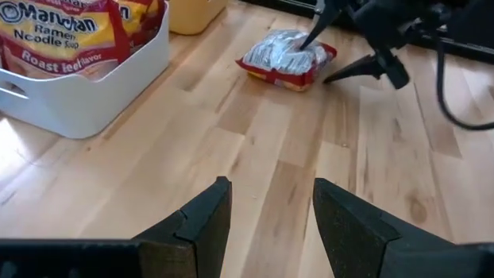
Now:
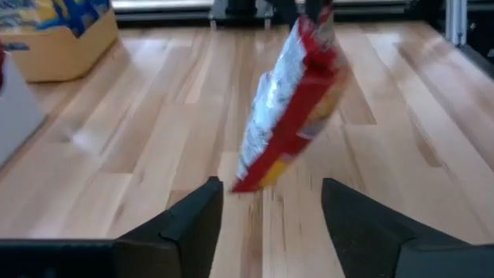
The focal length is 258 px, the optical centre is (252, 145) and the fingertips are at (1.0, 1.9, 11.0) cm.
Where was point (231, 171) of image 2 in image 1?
[330, 160]
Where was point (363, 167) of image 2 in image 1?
[446, 194]
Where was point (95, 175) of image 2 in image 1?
[213, 128]
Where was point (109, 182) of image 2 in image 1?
[225, 137]
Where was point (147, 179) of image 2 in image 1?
[257, 144]
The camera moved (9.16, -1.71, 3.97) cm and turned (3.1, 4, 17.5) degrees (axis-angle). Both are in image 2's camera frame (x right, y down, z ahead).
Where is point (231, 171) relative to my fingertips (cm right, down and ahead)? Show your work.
Same point in image 1: (330, 160)
Lens distortion: small
Without the rotation = (330, 160) rotated by (-3.1, -4, -17.5) degrees = (314, 152)
Shift in x = 314 - 231 = 83 px
Pixels from centre = 314 - 252 = 62 px
Depth = (focal length * move right - pixels from centre * move ahead) / shift = (258 * 9.16 - 62 * 3.97) / 83 = (2363.28 - 246.14) / 83 = 2117.14 / 83 = 25.5 cm
Right of the camera = (x - centre x) * depth / focal length = (231 - 252) * 25.5 / 258 = -2.1 cm
Down from the camera = (y - centre y) * depth / focal length = (171 - 145) * 25.5 / 258 = 2.6 cm
Offset = (right, down, depth) - fingertips = (-2.1, 2.6, 25.5) - (1.0, 1.9, 11.0) = (-3.1, 0.7, 14.5) cm
Between the fingers? no
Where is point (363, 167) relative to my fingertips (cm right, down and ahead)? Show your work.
Same point in image 1: (446, 194)
Lens distortion: small
Without the rotation = (446, 194) rotated by (-3.1, -4, -17.5) degrees = (428, 150)
Shift in x = 428 - 363 = 65 px
Pixels from centre = 428 - 252 = 176 px
Depth = (focal length * move right - pixels from centre * move ahead) / shift = (258 * 9.16 - 176 * 3.97) / 65 = (2363.28 - 698.72) / 65 = 1664.56 / 65 = 25.6 cm
Right of the camera = (x - centre x) * depth / focal length = (363 - 252) * 25.6 / 258 = 11.0 cm
Down from the camera = (y - centre y) * depth / focal length = (167 - 145) * 25.6 / 258 = 2.2 cm
Offset = (right, down, depth) - fingertips = (11.0, 2.2, 25.6) - (1.0, 1.9, 11.0) = (10.0, 0.3, 14.6) cm
Between the fingers? no
